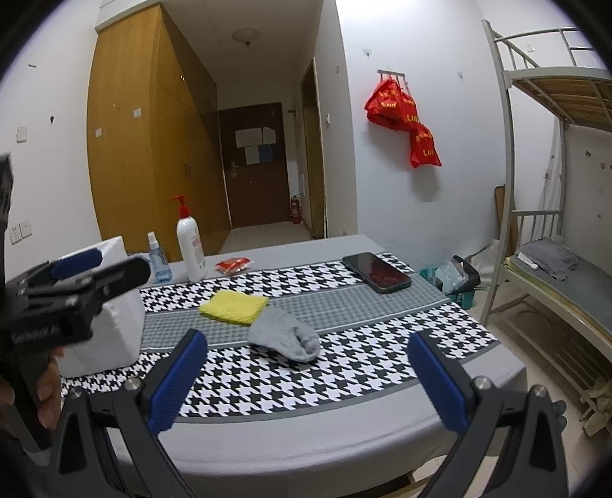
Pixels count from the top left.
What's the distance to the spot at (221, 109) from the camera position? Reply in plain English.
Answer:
As far as I can tell, the spot at (221, 109) is 332 centimeters from the camera.
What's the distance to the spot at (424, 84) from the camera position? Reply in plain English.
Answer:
As far as I can tell, the spot at (424, 84) is 123 centimeters from the camera.
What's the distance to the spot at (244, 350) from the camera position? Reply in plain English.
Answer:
As far as I can tell, the spot at (244, 350) is 30 centimeters from the camera.
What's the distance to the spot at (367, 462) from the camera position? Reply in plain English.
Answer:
As far as I can tell, the spot at (367, 462) is 15 centimeters from the camera.
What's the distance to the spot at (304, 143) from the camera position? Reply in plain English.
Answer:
As far as I can tell, the spot at (304, 143) is 279 centimeters from the camera.
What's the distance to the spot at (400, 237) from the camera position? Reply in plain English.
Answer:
As far as I can tell, the spot at (400, 237) is 158 centimeters from the camera.
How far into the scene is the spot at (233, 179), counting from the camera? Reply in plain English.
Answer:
Measured from the camera, the spot at (233, 179) is 374 centimeters away.
